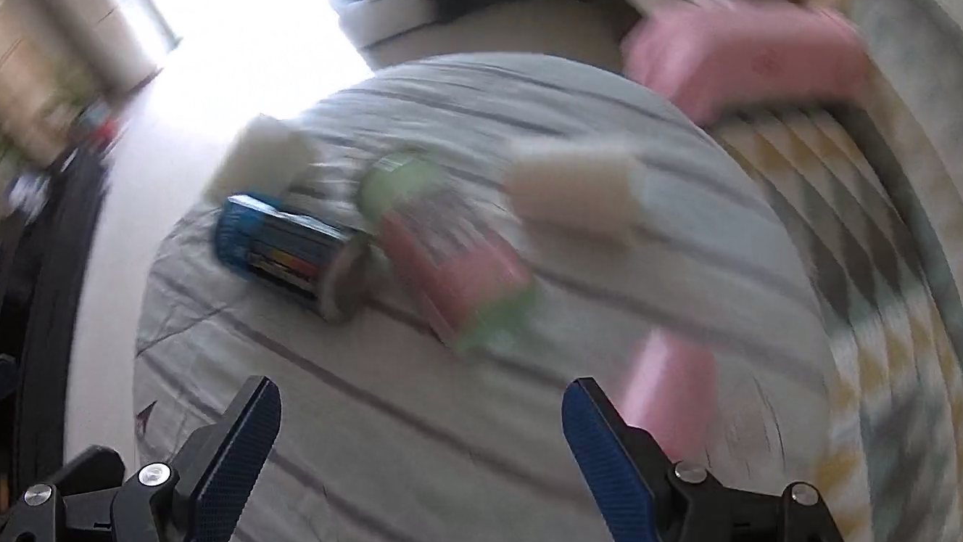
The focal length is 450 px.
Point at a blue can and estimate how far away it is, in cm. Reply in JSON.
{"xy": [316, 260], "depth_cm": 27.1}
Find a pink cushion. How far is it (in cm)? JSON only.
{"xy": [711, 61], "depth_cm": 62.3}
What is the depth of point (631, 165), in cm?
24.8
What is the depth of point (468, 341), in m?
0.26
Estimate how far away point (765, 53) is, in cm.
60.6
